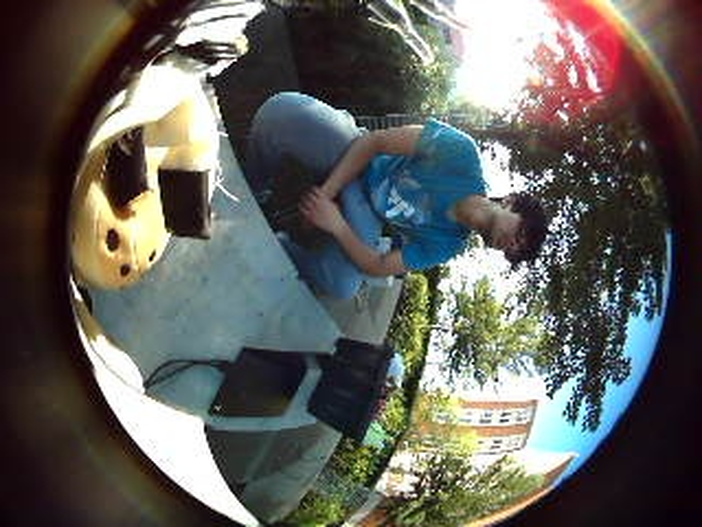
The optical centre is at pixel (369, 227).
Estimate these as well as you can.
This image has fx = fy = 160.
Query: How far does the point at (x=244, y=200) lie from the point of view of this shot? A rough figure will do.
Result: 12 in
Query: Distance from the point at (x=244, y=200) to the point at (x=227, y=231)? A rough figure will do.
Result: 3 in
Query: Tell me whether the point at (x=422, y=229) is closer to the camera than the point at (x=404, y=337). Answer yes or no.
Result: yes
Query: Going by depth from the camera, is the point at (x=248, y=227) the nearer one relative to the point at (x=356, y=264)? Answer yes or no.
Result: yes
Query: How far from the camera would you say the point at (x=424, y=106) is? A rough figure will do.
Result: 36 in
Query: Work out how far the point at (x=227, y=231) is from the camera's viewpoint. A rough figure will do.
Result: 11 in
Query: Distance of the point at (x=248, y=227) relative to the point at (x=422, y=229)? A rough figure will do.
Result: 22 in
